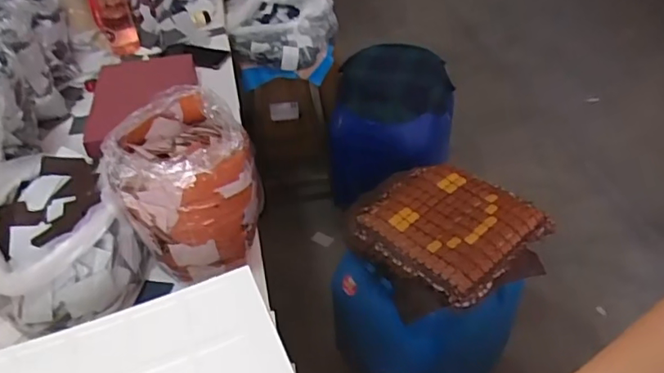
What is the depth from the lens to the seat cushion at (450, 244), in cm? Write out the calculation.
Edge pixels: (368, 192), (508, 269)
True size across the line of sight ≈ 31.8 cm
Apparent size = √((508 - 368)² + (269 - 192)²) = 160 px
Focal length ≈ 560 px
Depth = focal length × true size / apparent size = 560 × 31.8 / 160 = 111.3 cm
